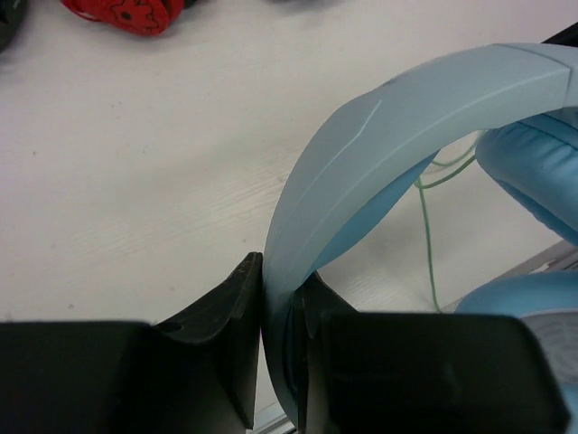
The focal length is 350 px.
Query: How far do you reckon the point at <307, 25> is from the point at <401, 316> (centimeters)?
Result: It's about 46.1 cm.
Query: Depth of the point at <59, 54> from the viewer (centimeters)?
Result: Estimated at 35.8 cm.
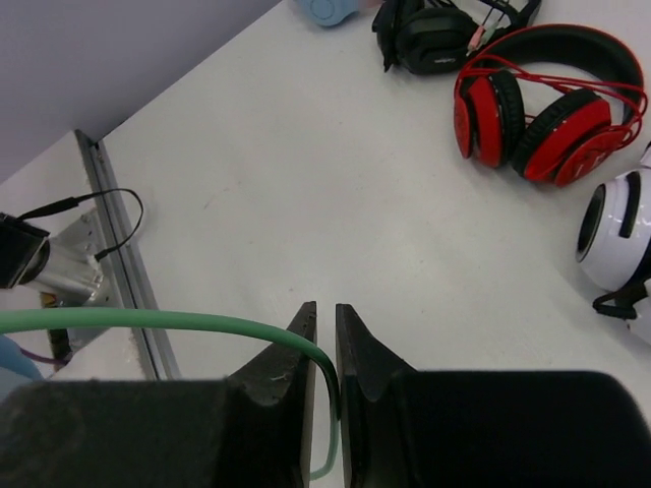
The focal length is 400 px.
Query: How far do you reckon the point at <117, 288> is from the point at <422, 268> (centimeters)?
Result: It's about 39.7 cm.
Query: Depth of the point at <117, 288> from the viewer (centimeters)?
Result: Estimated at 52.8 cm.
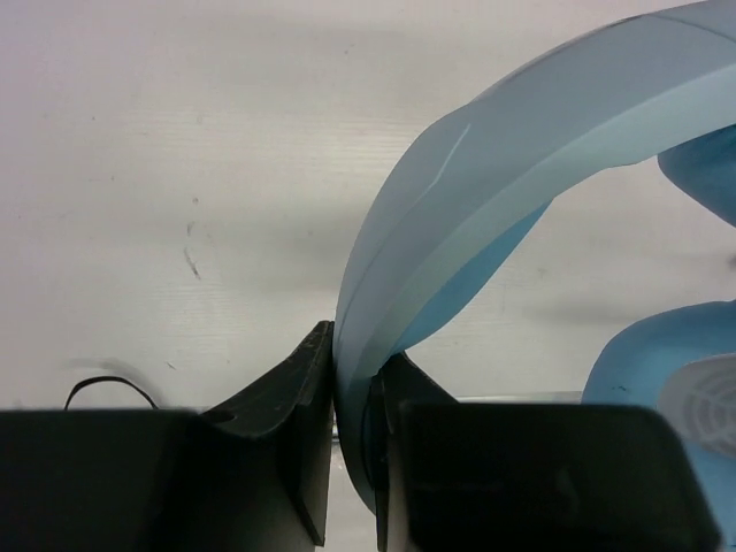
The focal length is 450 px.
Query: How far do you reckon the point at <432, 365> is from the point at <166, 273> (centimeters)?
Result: It's about 23.6 cm.
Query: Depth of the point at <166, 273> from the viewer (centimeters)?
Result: Estimated at 35.1 cm.
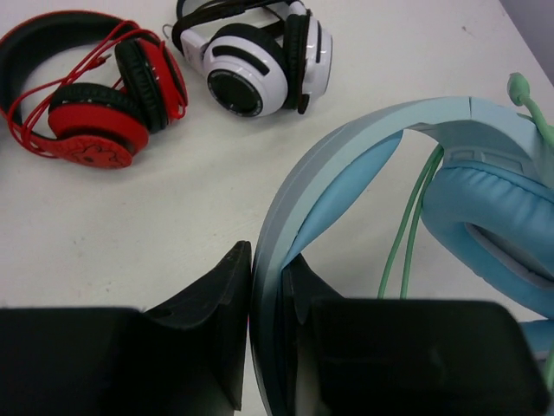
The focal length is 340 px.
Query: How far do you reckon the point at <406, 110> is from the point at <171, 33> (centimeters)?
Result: It's about 35.0 cm.
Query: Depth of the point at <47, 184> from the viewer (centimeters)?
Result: Estimated at 34.2 cm.
